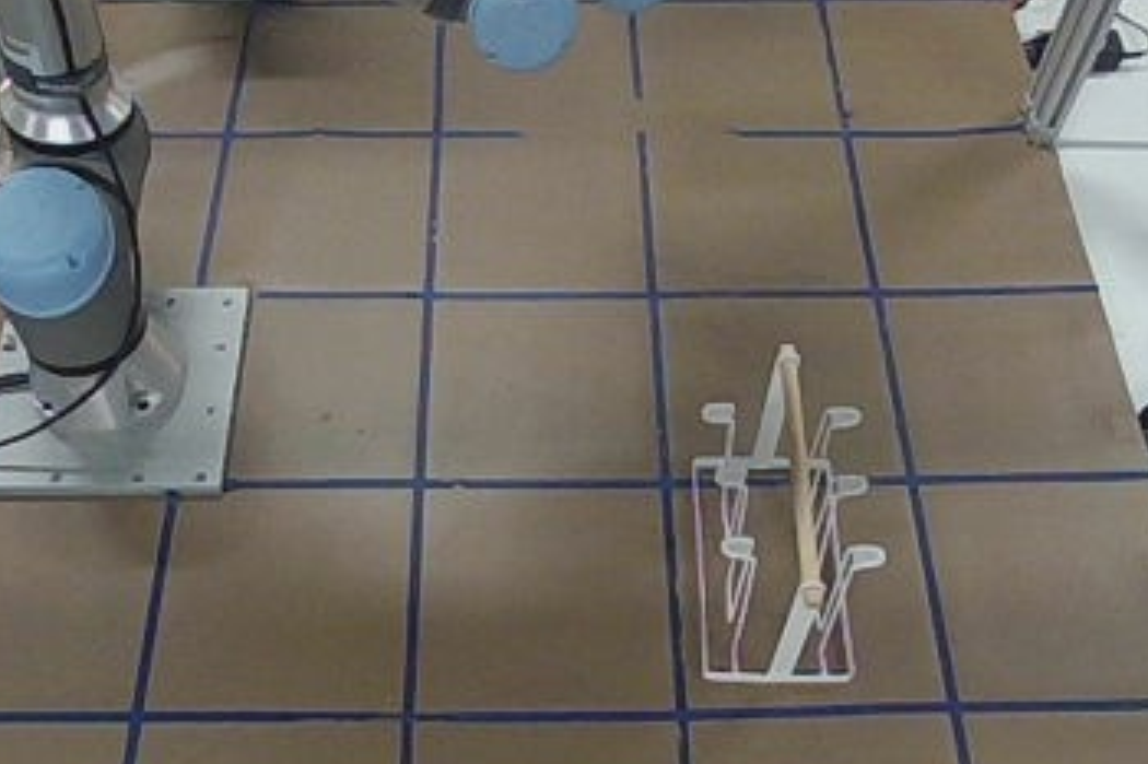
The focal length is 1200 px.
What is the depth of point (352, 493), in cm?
118.1
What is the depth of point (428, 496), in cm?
117.4
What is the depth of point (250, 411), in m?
1.23
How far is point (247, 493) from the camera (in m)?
1.18
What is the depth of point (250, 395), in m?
1.23
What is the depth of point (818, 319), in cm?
127.7
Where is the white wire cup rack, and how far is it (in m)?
(775, 565), 1.132 m
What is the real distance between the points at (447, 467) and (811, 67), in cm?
71.8
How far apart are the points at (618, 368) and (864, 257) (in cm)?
31.5
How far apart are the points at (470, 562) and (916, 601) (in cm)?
41.6
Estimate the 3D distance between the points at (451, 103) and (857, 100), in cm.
48.8
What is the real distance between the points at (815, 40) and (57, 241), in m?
0.96
